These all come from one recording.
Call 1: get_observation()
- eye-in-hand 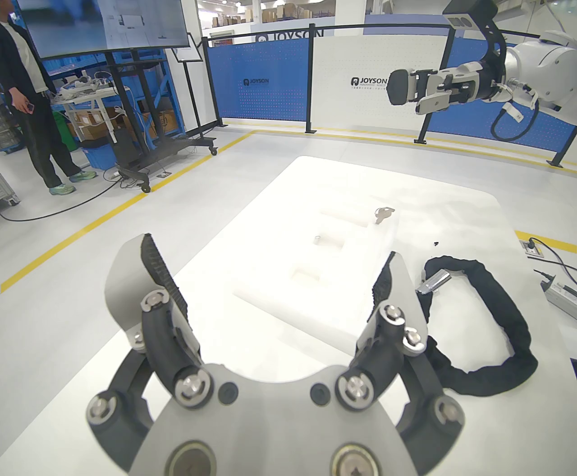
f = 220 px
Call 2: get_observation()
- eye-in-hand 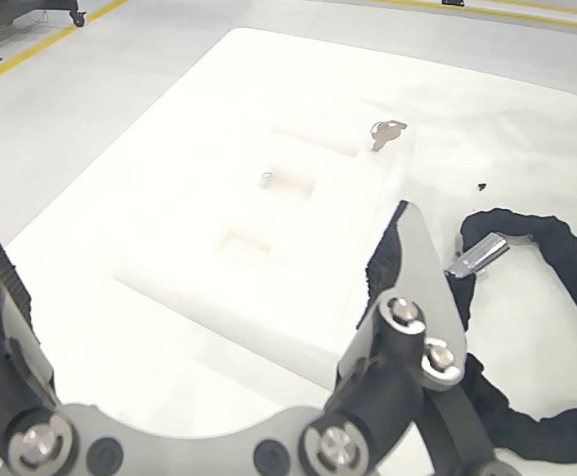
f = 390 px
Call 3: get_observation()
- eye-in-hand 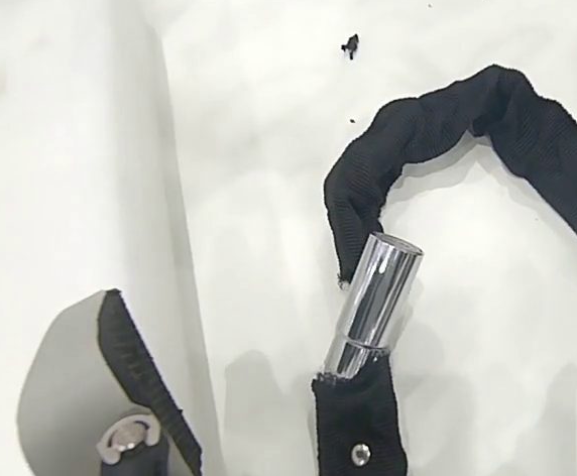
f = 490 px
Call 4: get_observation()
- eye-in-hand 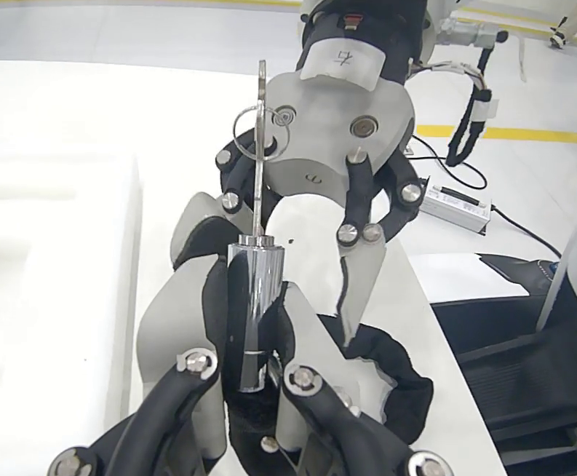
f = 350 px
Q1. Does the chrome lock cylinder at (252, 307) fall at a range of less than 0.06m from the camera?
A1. Nope

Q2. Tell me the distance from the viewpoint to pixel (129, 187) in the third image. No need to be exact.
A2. Roughly 0.19m

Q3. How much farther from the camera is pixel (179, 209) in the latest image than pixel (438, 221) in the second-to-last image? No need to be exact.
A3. 0.17m

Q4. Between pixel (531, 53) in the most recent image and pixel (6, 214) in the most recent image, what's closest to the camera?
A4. Pixel (6, 214) in the most recent image

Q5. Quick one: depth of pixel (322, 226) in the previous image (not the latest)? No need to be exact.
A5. Roughly 0.21m

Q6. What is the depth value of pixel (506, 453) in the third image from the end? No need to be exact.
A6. Roughly 0.29m

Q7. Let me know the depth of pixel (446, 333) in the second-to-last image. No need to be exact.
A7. Roughly 0.17m

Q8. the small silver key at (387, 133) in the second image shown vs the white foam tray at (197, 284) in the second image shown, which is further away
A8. The small silver key

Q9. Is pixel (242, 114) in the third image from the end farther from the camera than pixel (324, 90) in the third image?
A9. Yep

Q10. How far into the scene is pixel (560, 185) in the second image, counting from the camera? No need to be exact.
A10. Roughly 0.51m

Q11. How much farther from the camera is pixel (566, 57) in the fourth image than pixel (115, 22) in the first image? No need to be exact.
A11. 1.74m

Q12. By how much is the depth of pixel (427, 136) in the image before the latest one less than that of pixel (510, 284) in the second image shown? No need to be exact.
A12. 0.20m

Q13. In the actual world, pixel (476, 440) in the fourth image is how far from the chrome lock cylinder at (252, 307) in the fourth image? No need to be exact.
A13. Roughly 0.26m

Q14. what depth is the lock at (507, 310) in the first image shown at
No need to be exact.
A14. Roughly 0.28m

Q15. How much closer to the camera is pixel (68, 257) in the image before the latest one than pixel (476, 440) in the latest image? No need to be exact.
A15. 0.09m

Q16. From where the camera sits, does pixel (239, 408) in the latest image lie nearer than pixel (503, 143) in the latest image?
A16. Yep

